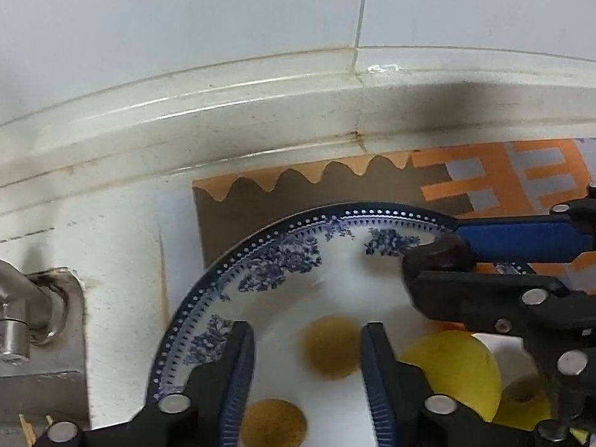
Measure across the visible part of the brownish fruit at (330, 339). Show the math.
Physical span: about 3.1 cm
Edge pixels: (329, 380), (331, 315)
Apparent span = sqrt((331 - 329)^2 + (380 - 315)^2) = 65 px
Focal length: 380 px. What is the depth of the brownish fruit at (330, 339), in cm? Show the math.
Depth = focal length * physical span / apparent span = 380 * 3.1 / 65 = 18.1 cm
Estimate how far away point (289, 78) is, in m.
0.208
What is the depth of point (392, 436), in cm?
7.1
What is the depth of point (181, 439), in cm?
7.0
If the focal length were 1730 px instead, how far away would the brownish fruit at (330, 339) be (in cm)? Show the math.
Depth = focal length * physical span / apparent span = 1730 * 3.1 / 65 = 82.5 cm
